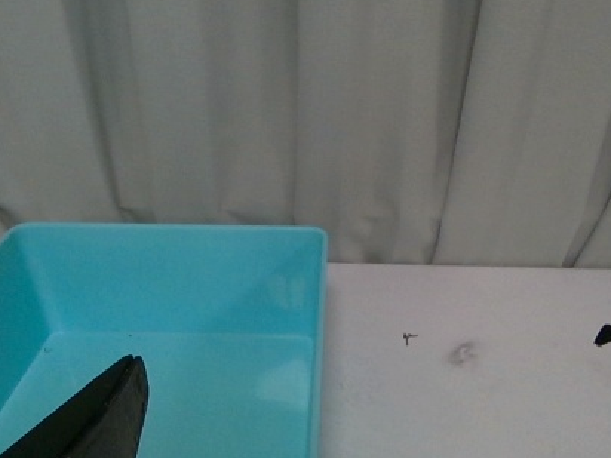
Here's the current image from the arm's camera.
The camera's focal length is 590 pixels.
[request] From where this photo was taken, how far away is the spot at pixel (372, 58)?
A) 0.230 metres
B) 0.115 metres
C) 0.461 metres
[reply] C
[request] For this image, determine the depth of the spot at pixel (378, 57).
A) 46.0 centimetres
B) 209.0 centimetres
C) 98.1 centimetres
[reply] A
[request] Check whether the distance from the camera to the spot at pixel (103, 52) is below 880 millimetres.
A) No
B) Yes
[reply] B
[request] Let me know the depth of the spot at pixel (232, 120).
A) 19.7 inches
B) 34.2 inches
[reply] A
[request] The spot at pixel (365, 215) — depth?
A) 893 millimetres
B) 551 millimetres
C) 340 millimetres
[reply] B
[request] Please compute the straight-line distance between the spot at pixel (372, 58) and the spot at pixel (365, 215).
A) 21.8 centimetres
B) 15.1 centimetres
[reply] B
